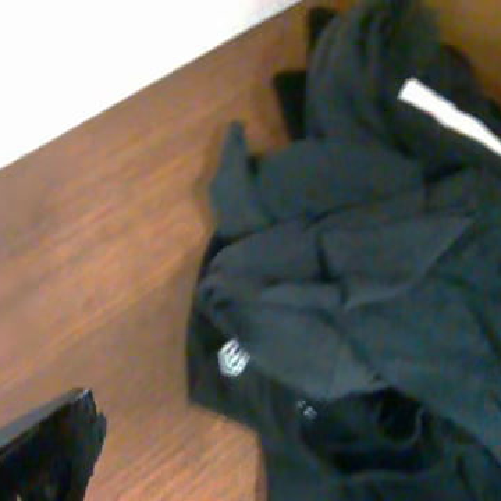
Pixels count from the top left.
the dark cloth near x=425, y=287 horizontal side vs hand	right
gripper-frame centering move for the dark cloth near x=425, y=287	60 millimeters to the right, 38 millimeters down
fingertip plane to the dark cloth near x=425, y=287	123 millimeters
